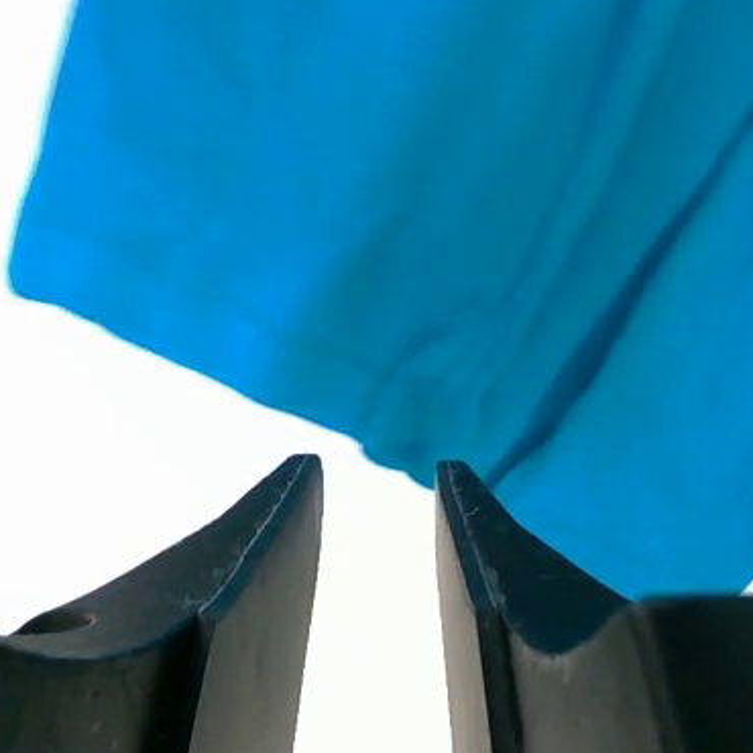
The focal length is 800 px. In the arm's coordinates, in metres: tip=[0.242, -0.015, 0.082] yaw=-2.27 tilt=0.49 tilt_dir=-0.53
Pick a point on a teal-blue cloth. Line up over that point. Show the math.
Teal-blue cloth: at (607, 194)
Spot straight below the gripper: (409, 349)
Gap right in the image ≈ 0.047 m
Gap up in the image ≈ 0.042 m
Image right, in the arm's axes = (cos(yaw), sin(yaw)) = (cos(-2.27), sin(-2.27)) = (-0.644, -0.765)
Image up, in the arm's axes = (-sin(yaw), cos(yaw)) = (0.765, -0.644)
Move = gap right × image right + gap up × image up = 0.047 × (-0.644, -0.765) + 0.042 × (0.765, -0.644) = (0.002, -0.063) m
Target = tip + move = (0.242, -0.015) + (0.002, -0.063) = (0.244, -0.078) m
Distance to move = √(0.002² + (-0.063)²) = 0.063 m
Lined up before the move (within 0.02 m)? 0.063 ≥ 0.02, so no
